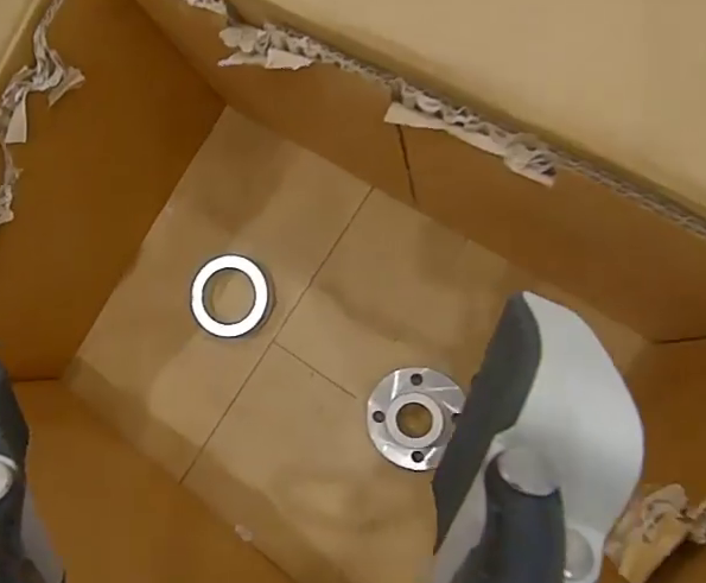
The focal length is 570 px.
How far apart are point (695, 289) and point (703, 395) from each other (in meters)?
0.04

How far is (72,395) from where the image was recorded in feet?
1.21

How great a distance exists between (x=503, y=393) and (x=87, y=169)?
0.27 meters

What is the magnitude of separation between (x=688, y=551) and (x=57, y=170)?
30.1 cm

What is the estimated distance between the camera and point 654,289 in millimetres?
238

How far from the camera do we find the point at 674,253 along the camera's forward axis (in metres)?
0.20

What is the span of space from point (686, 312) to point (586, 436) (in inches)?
7.15

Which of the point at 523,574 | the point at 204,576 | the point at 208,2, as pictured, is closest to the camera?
the point at 523,574

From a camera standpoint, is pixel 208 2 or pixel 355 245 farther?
pixel 355 245

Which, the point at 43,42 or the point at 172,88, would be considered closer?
the point at 43,42

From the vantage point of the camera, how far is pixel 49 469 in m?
0.28

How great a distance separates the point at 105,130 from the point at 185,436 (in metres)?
0.19

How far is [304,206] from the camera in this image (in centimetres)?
35.5

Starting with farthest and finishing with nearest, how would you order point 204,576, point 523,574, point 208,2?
point 204,576, point 208,2, point 523,574

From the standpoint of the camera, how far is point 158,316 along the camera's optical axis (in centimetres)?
36.6

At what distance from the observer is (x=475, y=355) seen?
0.33m

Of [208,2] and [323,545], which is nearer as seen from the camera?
[208,2]

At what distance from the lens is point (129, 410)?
366 mm

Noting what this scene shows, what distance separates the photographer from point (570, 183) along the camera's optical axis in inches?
7.41

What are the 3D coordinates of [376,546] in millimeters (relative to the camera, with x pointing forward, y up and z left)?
(335, -147, -13)

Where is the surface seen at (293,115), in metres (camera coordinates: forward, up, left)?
(0.299, 0.091, 0.031)

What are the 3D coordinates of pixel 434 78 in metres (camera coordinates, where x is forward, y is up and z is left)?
(0.183, 0.066, -0.026)

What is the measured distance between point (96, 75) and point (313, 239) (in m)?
0.15
